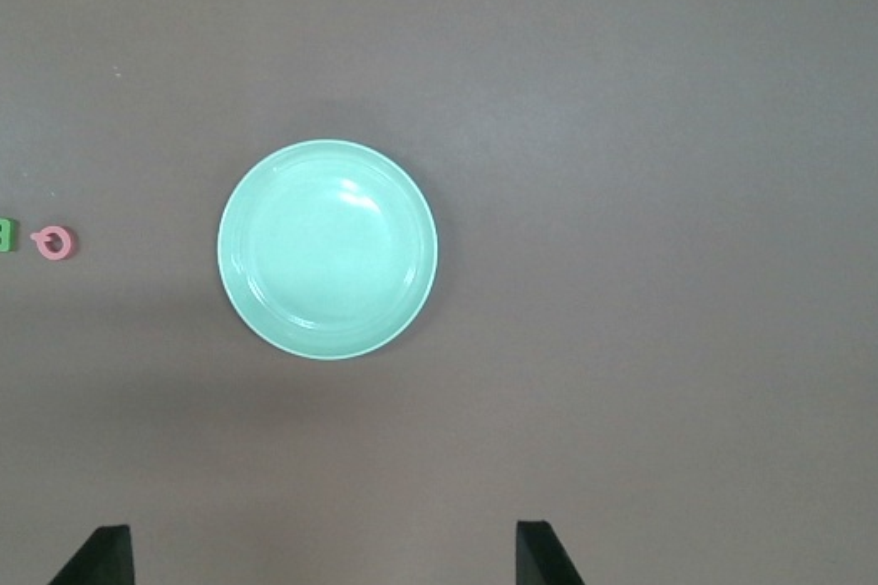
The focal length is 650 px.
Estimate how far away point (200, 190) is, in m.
0.602
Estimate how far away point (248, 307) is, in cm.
60.0
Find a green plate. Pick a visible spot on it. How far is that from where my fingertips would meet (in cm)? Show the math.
Where the fingertips would meet: at (324, 533), depth ≈ 16.4 cm
Green plate: at (327, 248), depth ≈ 60.5 cm
Forward = object depth − fingertip depth = 60.5 − 16.4 = 44.1 cm
Right of the fingertips ≈ -2.6 cm
Down from the fingertips ≈ -10.5 cm
Total distance = √(forward² + right² + down²) = √(44.1² + (-2.6)² + (-10.5)²) = 45.4 cm
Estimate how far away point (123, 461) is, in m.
0.645
